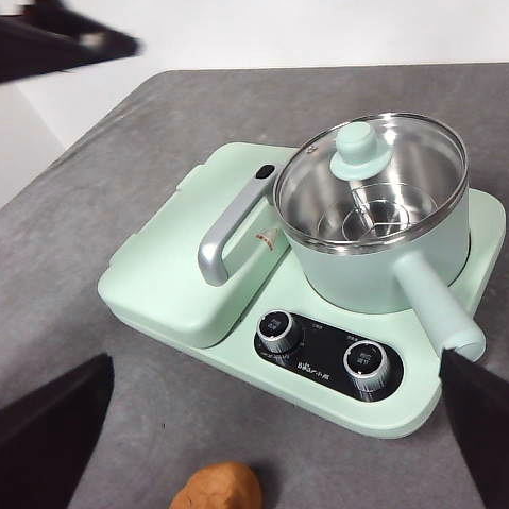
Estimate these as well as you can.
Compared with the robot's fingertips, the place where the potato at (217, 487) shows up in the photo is lower.
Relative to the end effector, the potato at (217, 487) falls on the left.
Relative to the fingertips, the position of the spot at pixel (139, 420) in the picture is lower.
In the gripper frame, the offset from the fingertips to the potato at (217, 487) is 4.5 cm to the left, 22.5 cm down and 17.0 cm forward.
